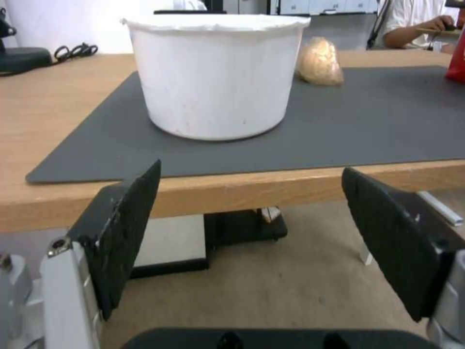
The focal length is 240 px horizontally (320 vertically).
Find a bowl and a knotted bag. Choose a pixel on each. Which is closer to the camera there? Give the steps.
Bowl: at (215, 72), depth ≈ 23.9 cm
Knotted bag: at (319, 62), depth ≈ 44.4 cm
Depths: 23.9 < 44.4
Closer to the camera: bowl
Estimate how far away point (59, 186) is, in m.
0.221
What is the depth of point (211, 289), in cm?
109.4
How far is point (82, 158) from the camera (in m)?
0.251
